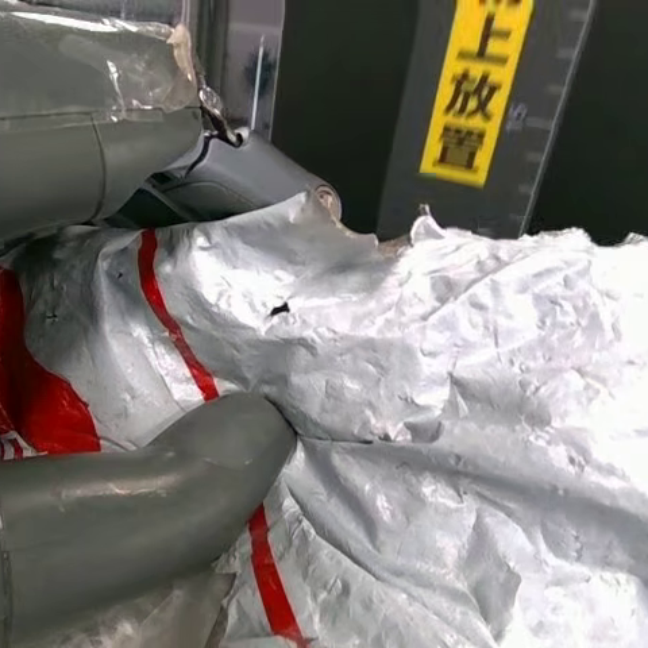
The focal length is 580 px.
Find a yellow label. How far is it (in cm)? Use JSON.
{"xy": [474, 91], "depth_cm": 18.0}
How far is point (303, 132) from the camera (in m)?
0.210
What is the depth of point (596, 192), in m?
0.174
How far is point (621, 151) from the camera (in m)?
0.168
